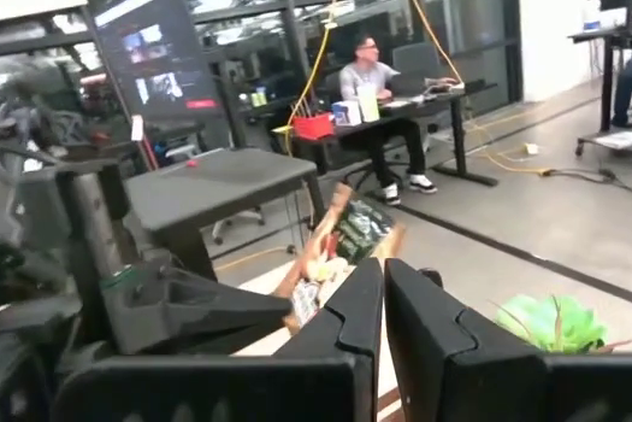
[INFO] gripper advance to level with the held sachet at (349, 234) (cm): 7.1
[INFO] the held sachet at (349, 234) left-right relation to gripper: left
